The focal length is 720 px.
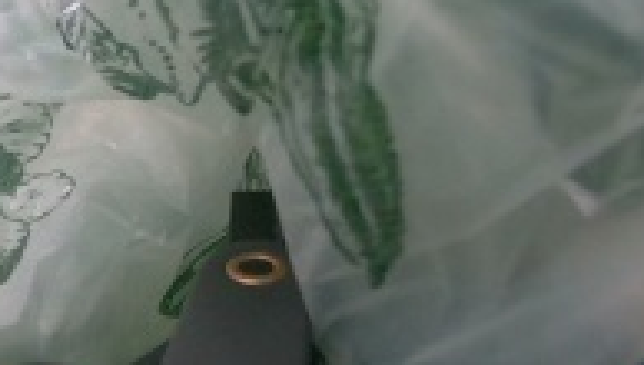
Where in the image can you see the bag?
(423,97)

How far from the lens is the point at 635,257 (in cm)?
6.3

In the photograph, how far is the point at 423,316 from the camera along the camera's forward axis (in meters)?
0.07

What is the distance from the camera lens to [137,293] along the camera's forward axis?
0.385 ft

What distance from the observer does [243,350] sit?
69 millimetres

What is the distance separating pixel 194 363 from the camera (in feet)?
0.22

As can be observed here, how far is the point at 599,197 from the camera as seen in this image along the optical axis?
0.203ft

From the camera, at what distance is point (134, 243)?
0.12m
